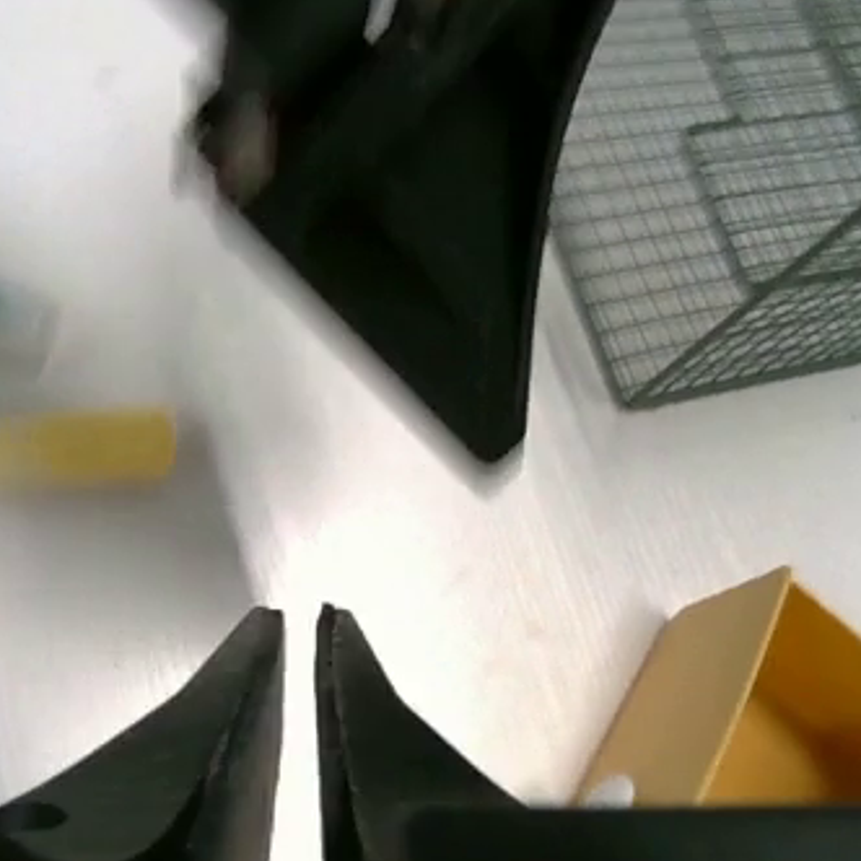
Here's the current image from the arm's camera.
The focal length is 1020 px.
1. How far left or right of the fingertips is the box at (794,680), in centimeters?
Around 17.0 cm to the right.
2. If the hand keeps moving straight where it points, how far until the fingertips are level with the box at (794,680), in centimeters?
Roughly 10.7 cm.
